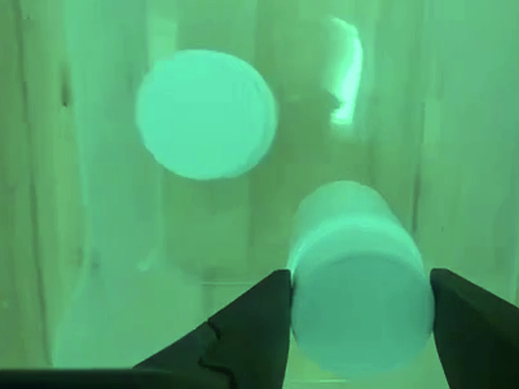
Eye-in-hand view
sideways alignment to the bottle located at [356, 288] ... Left by 2 mm.
